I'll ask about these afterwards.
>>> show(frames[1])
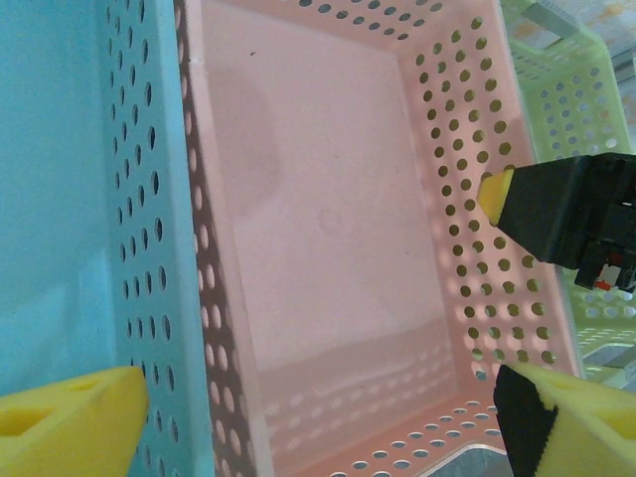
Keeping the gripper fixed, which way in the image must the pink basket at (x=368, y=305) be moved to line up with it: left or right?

left

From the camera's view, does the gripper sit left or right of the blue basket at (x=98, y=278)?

right

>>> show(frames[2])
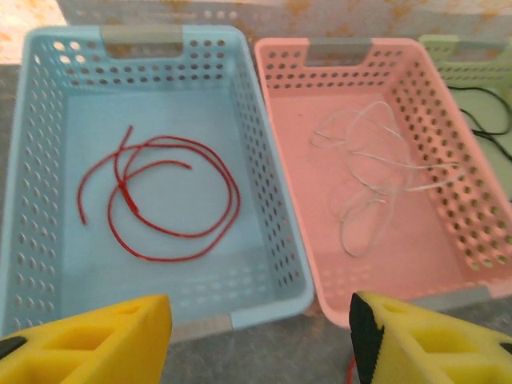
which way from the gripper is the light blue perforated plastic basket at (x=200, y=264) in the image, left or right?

left

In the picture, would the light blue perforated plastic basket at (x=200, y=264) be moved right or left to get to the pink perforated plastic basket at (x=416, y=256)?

right

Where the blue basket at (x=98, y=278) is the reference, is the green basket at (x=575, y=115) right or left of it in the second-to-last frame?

right

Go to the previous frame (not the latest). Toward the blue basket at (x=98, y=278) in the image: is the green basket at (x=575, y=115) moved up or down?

down

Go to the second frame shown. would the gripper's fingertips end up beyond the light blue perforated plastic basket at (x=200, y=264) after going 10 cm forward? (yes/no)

No.

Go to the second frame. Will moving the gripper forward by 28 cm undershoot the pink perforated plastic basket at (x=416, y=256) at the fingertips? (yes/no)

No.

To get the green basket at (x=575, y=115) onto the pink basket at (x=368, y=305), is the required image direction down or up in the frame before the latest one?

down

